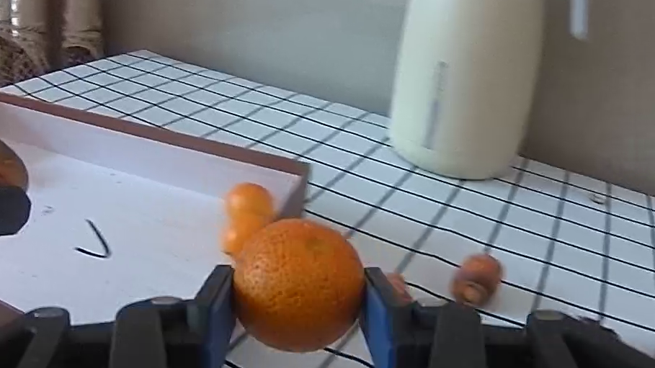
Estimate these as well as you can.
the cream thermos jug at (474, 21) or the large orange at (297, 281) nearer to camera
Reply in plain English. Looking at the cream thermos jug at (474, 21) and the large orange at (297, 281), what sits nearer the lens is the large orange.
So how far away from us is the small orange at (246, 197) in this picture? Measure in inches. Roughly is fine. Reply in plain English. From where the picture was taken, the small orange at (246, 197) is about 14 in away.
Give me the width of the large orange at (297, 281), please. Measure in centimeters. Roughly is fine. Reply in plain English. The estimated width of the large orange at (297, 281) is 3 cm.
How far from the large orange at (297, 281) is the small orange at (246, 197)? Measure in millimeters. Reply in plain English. distance from the small orange at (246, 197) to the large orange at (297, 281) is roughly 236 mm
